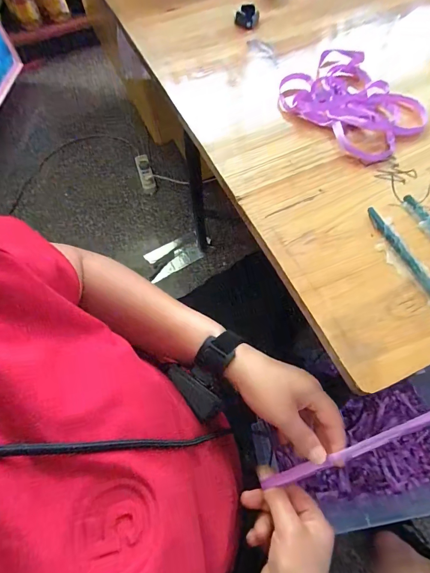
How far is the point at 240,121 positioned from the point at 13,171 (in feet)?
3.74

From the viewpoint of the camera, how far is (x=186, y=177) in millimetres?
1335

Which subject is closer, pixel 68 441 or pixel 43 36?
pixel 68 441

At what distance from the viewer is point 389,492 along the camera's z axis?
681 mm

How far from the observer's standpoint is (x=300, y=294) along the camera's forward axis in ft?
1.02

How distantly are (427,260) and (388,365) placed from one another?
12.1cm

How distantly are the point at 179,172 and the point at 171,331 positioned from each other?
113.4cm

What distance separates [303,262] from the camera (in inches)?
12.73

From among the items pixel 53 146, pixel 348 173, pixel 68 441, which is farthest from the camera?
pixel 53 146

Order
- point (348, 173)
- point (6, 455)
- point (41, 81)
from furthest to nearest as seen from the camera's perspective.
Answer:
point (41, 81) > point (348, 173) > point (6, 455)

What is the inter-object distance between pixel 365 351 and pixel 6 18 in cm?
273.5

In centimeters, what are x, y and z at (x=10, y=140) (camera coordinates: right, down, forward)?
(-91.3, -65.3, 148.1)

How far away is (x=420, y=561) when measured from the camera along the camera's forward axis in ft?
2.37

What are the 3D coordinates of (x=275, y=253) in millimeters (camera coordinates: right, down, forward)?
(63, -33, 333)

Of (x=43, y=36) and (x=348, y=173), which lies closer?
(x=348, y=173)

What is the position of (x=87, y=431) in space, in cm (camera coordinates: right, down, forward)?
(-7.4, 8.6, 19.0)

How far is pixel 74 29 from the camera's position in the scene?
5.751ft

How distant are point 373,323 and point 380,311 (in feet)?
0.05

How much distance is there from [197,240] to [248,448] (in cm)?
80.6

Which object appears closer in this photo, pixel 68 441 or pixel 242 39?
pixel 68 441

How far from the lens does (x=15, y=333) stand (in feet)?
0.62

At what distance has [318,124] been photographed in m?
0.41

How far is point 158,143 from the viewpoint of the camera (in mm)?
1310
